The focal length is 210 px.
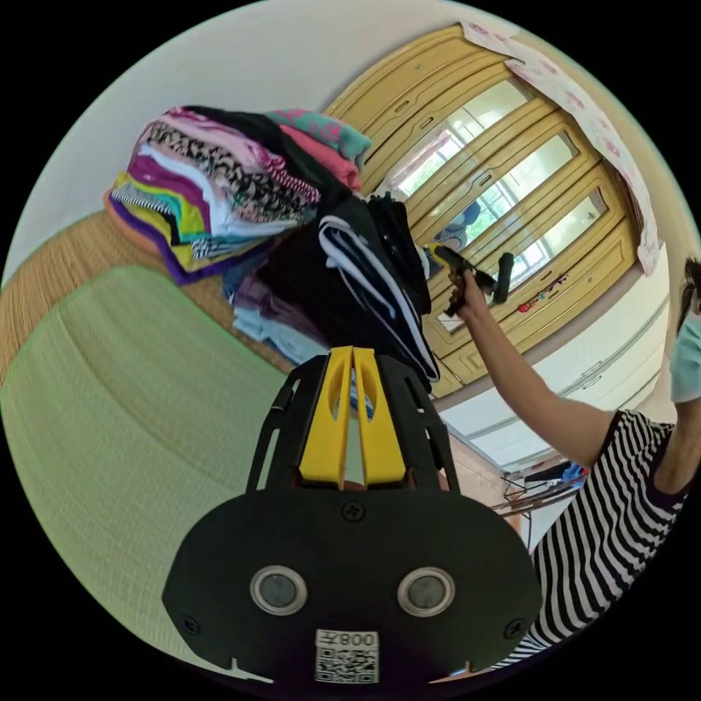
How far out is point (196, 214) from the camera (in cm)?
19.6

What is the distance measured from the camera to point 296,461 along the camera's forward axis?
0.213 feet

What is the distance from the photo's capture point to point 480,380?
1.37 m

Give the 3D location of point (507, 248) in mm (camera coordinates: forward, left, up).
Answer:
(774, -763, 546)

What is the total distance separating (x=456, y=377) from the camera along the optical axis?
1360 millimetres

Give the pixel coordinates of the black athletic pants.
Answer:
[362, 276]

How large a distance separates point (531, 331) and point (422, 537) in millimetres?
1501

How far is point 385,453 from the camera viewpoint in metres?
0.07

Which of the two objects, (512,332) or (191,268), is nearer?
(191,268)

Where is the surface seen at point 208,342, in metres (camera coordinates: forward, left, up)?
(0.275, 0.231, 0.023)

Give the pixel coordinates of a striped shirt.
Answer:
(606, 504)

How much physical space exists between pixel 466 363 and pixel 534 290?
2.099ft

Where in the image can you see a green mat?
(124, 410)

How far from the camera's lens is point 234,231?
24.4 cm

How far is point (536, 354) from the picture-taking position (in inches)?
43.05

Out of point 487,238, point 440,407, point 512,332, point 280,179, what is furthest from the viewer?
point 440,407

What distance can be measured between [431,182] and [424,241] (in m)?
0.28

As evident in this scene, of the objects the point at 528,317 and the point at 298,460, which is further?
the point at 528,317

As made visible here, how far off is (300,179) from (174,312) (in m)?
0.31

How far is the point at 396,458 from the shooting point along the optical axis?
0.218ft
